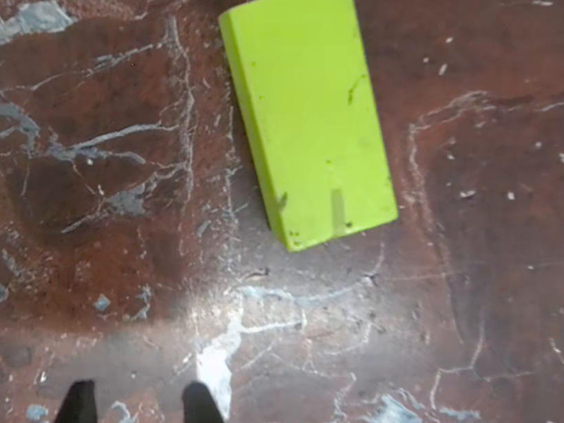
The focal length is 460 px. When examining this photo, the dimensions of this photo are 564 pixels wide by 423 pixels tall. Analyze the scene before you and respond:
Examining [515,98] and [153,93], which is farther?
[515,98]

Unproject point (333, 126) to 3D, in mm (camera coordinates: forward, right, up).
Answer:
(123, 11, 20)

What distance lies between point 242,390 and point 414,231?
68mm

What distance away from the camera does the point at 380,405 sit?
16.7cm

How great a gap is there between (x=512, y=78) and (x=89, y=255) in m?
0.13

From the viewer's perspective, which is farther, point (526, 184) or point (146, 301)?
point (526, 184)

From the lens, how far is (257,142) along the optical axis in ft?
0.40

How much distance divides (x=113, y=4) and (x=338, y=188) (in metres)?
0.07

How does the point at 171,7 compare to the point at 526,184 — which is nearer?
the point at 171,7

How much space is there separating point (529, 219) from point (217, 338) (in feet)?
0.32

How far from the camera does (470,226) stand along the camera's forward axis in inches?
6.33

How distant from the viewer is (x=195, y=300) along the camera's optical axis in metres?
0.14

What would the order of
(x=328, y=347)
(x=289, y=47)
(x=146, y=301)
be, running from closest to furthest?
(x=289, y=47) → (x=146, y=301) → (x=328, y=347)

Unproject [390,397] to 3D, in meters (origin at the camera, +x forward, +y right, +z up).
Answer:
(0.167, 0.030, -0.052)

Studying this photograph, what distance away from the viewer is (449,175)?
0.15m

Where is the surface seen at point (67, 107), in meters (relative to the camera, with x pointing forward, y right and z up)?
(0.114, -0.058, 0.026)

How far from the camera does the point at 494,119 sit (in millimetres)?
154

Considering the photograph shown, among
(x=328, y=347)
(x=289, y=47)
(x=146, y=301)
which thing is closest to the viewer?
(x=289, y=47)

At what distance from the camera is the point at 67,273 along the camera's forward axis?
0.12 metres

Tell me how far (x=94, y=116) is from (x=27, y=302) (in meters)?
0.05

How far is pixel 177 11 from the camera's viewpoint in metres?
0.12

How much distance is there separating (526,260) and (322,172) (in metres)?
0.08

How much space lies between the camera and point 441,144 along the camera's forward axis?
151mm
